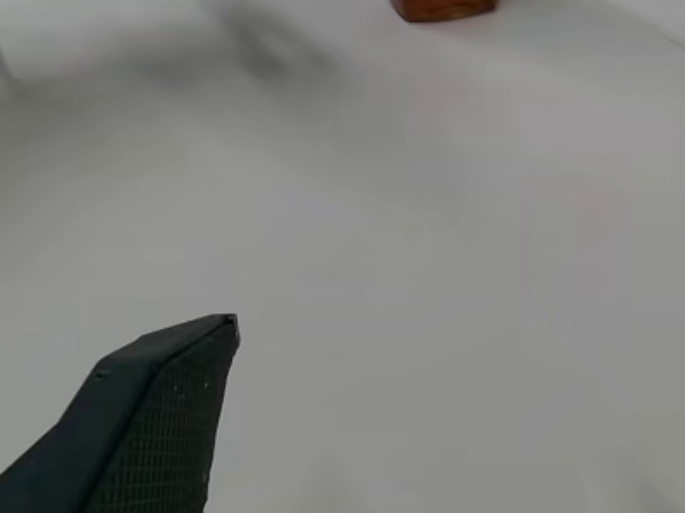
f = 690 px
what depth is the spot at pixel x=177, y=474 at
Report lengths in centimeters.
about 8.0 centimetres
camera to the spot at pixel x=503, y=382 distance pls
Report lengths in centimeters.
about 18.4 centimetres
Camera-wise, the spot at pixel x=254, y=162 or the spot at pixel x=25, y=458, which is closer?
the spot at pixel x=25, y=458
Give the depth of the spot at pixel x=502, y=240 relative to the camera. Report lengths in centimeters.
about 22.5 centimetres
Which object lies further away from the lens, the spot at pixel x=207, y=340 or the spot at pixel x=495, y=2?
the spot at pixel x=495, y=2
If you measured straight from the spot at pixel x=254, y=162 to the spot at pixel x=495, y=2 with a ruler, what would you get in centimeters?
about 15.6 centimetres
